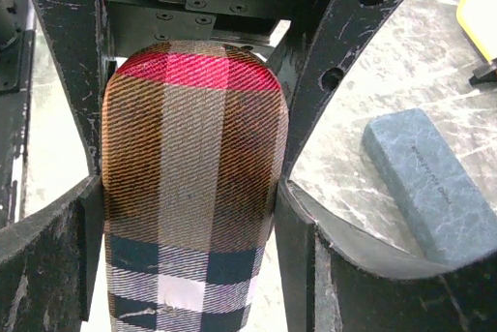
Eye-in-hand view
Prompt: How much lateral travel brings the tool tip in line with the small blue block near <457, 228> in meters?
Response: Best guess: 0.230m to the right.

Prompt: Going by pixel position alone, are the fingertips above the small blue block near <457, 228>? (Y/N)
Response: Y.

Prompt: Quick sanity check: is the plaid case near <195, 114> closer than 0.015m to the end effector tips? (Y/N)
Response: N

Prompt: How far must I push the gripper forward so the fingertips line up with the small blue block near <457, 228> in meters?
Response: Close to 0.100m.

